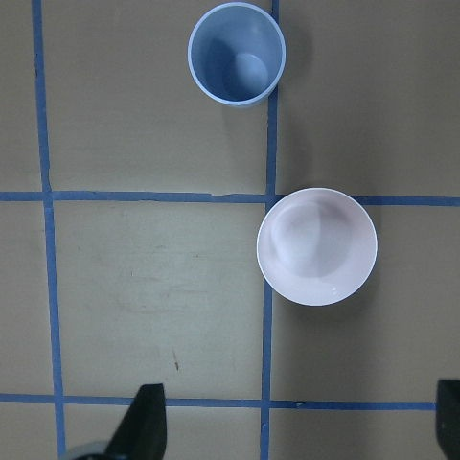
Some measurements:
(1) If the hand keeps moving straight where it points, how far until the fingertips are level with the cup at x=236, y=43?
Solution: ~29 cm
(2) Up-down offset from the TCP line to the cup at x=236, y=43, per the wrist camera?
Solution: 21 cm up
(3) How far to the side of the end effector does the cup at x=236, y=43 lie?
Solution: 4 cm left
